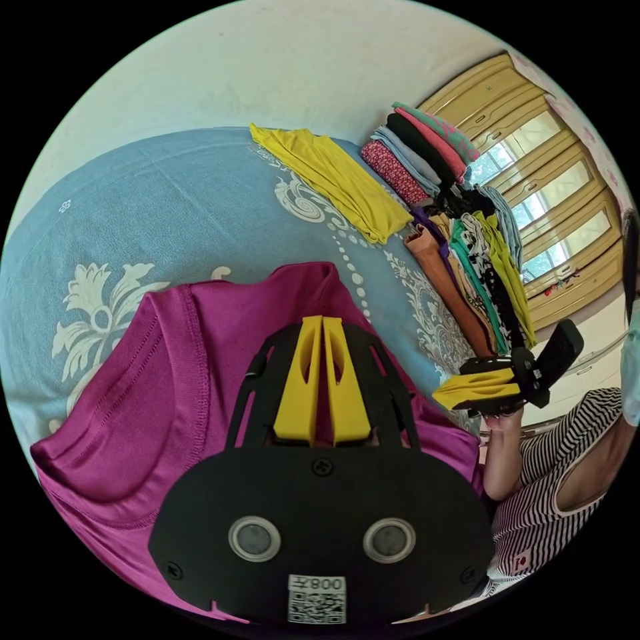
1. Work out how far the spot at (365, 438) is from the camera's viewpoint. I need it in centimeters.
6.2
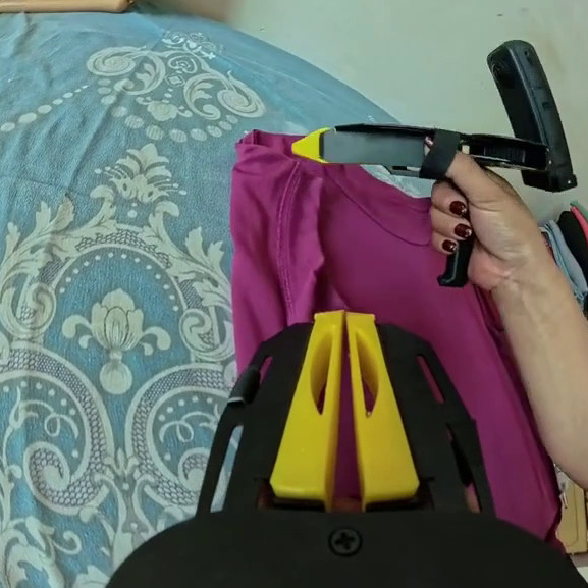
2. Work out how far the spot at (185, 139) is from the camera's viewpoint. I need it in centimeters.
33.1
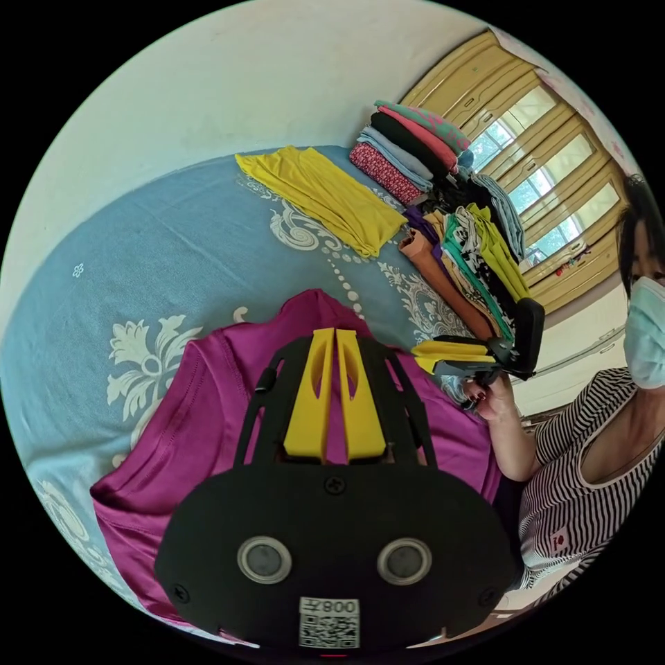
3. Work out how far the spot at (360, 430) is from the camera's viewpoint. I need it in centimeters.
6.9
